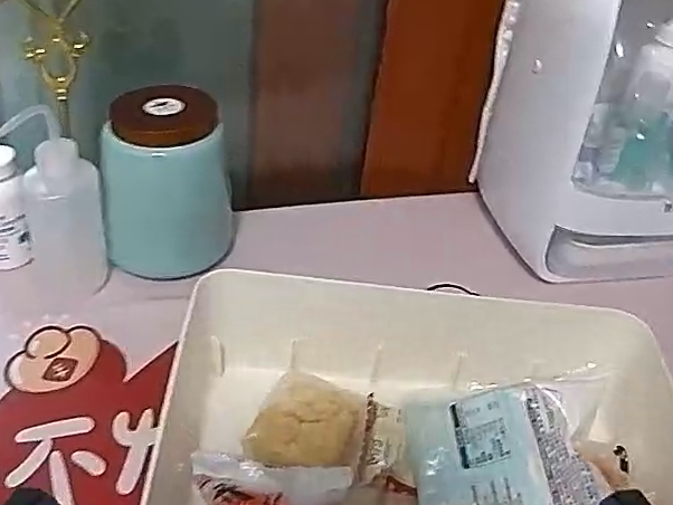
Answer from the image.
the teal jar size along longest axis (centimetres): 15.7
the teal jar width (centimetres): 9.8
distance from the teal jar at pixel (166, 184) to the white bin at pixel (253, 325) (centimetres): 13.1
